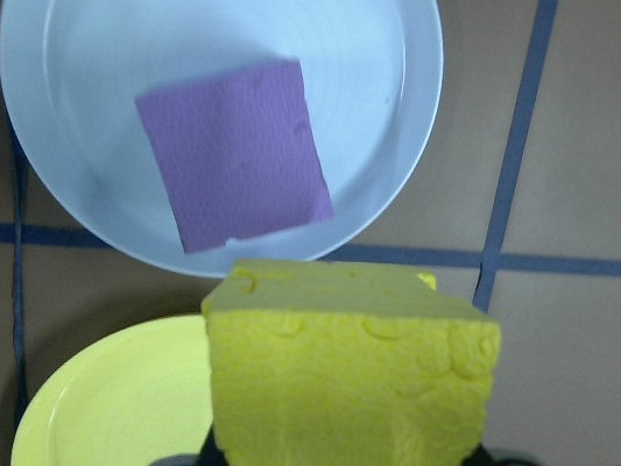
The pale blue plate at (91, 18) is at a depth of 25.0cm.
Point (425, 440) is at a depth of 12.0cm.
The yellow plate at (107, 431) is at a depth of 30.6cm.
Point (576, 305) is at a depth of 34.0cm.
